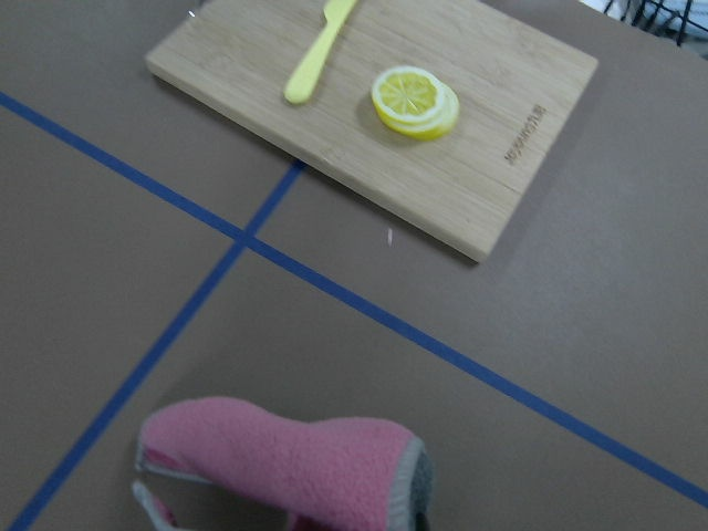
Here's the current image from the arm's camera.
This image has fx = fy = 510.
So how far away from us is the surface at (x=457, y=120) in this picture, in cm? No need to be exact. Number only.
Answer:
43
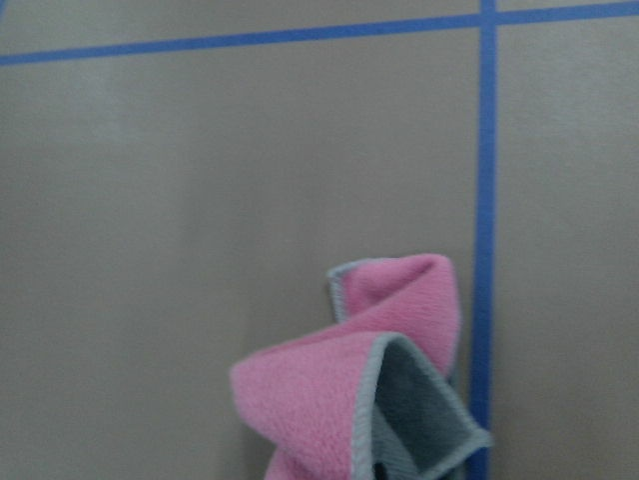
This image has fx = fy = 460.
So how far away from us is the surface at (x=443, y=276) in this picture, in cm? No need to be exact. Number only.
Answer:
23
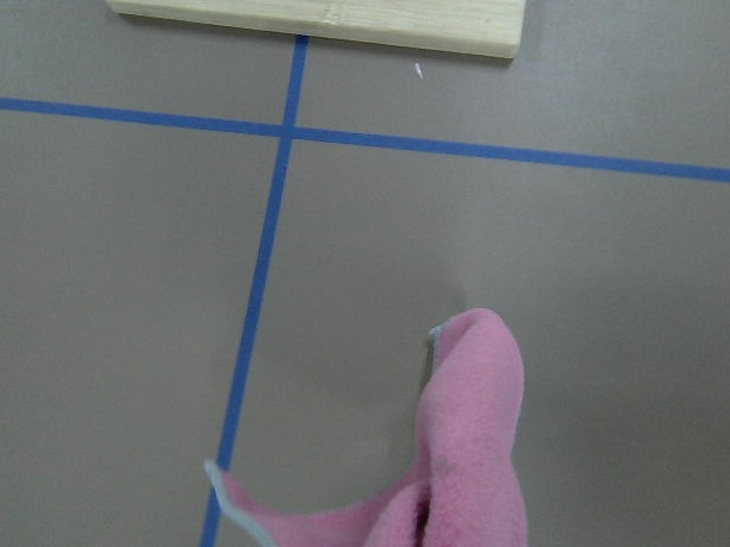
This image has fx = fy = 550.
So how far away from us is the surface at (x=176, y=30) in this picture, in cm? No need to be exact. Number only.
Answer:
45
